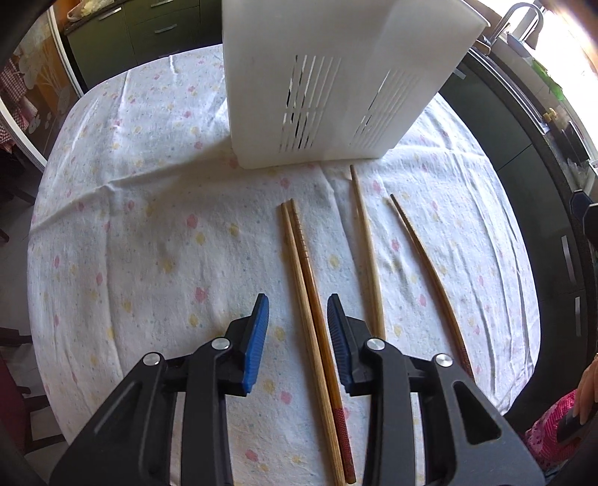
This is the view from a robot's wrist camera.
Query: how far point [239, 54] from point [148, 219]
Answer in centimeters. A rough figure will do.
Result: 12 cm
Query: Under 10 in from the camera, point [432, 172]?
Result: Yes.
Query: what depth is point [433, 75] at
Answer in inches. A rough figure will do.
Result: About 4 in from the camera.
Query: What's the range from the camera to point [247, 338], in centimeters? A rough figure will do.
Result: Maybe 8 cm.
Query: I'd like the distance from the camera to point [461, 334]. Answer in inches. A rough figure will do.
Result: 6 in or so.
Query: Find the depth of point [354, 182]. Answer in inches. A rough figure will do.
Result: About 7 in from the camera.
